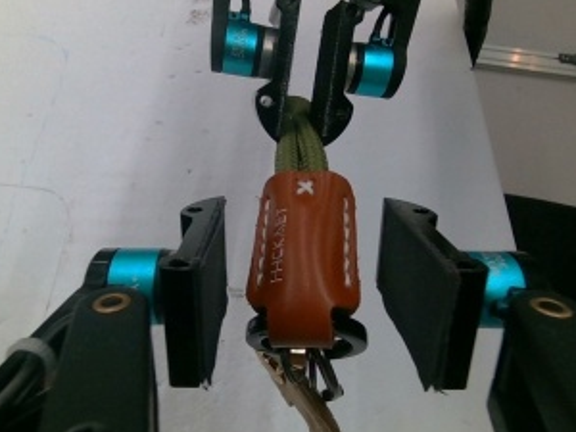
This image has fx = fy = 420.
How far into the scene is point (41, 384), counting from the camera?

Looks like 2.4in.

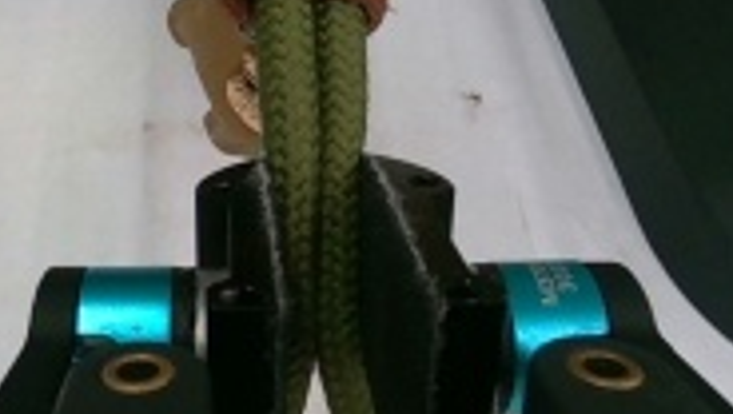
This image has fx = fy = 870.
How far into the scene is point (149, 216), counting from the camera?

Looks like 10.5in.

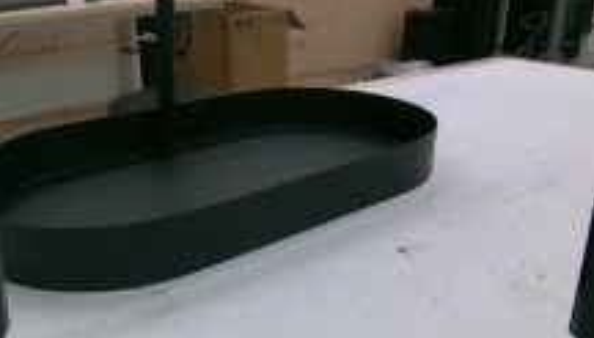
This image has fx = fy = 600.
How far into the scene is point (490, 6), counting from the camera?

Looks like 63.7in.

